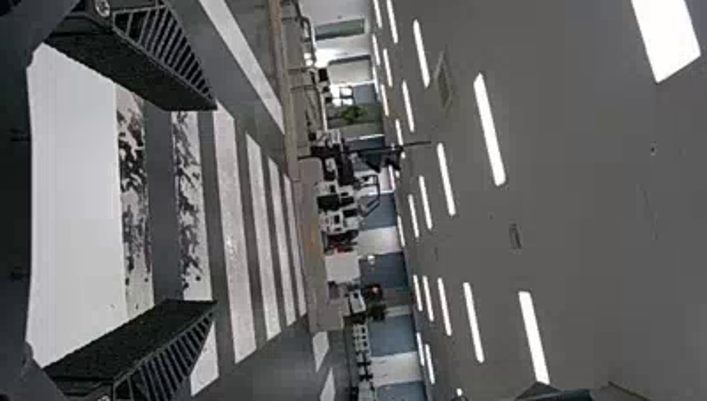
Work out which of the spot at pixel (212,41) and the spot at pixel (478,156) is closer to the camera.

the spot at pixel (212,41)

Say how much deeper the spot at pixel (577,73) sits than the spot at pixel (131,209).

approximately 69 centimetres

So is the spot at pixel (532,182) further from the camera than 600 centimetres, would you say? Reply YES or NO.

NO

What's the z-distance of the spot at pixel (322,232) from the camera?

approximately 941 centimetres

